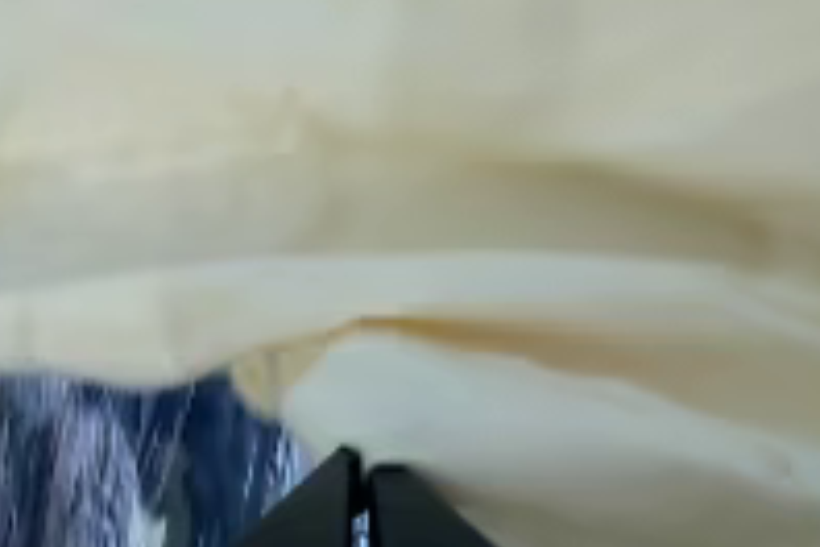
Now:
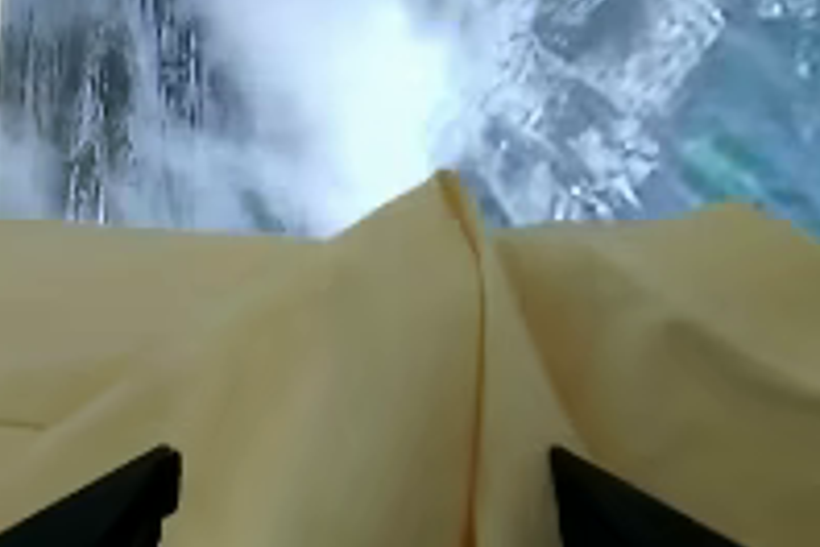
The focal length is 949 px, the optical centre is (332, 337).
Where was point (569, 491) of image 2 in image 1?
on the gripper
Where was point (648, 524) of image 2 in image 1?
on the gripper
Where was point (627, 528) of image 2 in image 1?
on the gripper
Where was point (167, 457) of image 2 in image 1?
on the gripper
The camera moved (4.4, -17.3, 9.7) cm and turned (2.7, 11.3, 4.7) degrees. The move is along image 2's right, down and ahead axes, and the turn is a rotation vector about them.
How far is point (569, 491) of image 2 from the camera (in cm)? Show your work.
In image 1: it moves with the camera, so can't triangulate
Depth ≈ 15.3 cm
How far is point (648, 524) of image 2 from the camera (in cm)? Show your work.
In image 1: it moves with the camera, so can't triangulate
Depth ≈ 13.2 cm
